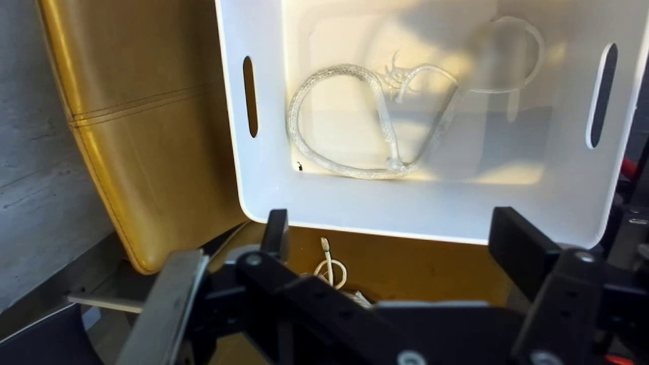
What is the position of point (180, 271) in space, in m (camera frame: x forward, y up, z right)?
(0.110, -0.026, -0.042)

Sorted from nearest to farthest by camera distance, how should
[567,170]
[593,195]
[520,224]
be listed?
[520,224] → [593,195] → [567,170]

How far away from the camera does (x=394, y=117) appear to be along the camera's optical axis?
20.63 inches

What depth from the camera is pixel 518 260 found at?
140 millimetres

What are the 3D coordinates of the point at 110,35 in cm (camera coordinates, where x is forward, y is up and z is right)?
(34.1, 13.6, -19.6)

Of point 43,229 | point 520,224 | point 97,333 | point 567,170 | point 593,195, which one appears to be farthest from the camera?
point 97,333

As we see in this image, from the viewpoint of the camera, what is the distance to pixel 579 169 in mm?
402

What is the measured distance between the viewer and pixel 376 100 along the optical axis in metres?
0.519

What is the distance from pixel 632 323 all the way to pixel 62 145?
24.84 inches

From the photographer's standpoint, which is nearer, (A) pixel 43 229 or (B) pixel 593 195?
(B) pixel 593 195

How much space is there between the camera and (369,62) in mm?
505

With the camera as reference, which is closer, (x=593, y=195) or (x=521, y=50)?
(x=593, y=195)

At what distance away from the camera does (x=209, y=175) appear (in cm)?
47.4

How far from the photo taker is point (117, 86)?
354 millimetres

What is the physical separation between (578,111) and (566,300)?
40.5cm

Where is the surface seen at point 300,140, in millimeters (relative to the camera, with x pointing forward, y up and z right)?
(565, 65, -37)

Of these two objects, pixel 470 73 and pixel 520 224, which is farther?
pixel 470 73

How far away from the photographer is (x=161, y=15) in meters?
0.387

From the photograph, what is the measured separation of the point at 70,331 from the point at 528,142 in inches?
48.38

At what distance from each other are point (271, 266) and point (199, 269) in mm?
21

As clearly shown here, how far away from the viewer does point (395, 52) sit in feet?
1.614

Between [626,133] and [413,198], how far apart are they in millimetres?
234

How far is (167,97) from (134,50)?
57 mm
